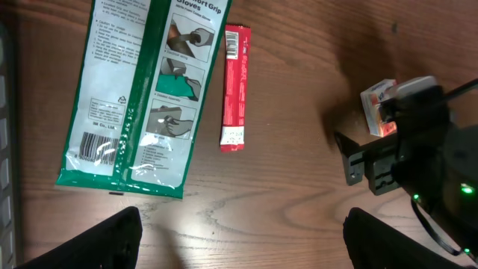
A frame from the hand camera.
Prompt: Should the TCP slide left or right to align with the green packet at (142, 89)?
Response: left

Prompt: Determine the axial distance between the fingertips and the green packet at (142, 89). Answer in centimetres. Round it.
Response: ~19 centimetres

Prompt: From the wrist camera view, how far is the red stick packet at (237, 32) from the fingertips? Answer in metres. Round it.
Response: ~0.25 metres

